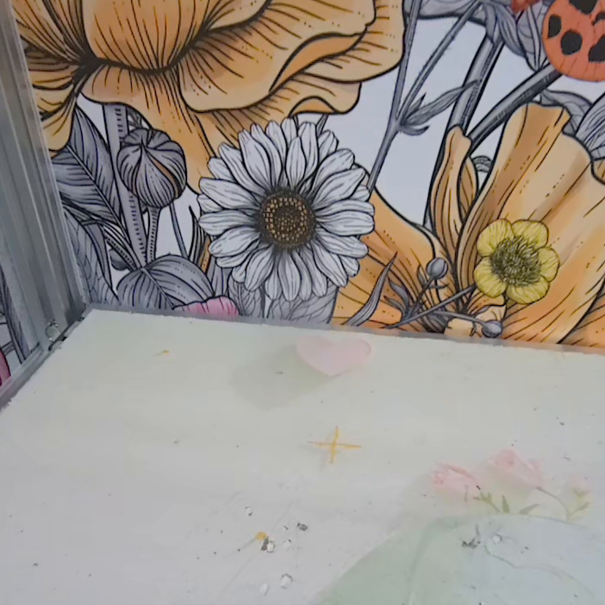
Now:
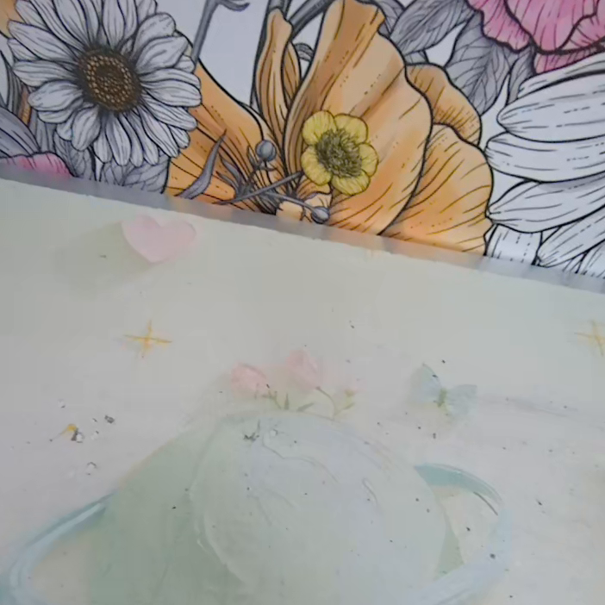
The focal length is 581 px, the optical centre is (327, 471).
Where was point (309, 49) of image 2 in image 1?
[488, 160]
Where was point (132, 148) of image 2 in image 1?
[301, 282]
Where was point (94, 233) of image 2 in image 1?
[270, 355]
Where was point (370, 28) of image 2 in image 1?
[554, 130]
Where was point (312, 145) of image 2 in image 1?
[487, 256]
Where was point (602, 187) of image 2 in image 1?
out of view
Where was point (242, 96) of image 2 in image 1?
[416, 216]
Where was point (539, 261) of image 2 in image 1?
out of view
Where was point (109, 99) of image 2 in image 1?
[283, 238]
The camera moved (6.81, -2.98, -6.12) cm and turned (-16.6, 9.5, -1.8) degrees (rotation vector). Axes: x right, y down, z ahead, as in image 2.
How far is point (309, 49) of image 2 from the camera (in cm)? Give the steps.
Match in image 1: (488, 160)
Lens distortion: small, but non-square pixels can throw off triangulation
Depth ≈ 39.1 cm
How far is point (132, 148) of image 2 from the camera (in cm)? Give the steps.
Match in image 1: (301, 282)
Lens distortion: small, but non-square pixels can throw off triangulation
Depth ≈ 45.3 cm
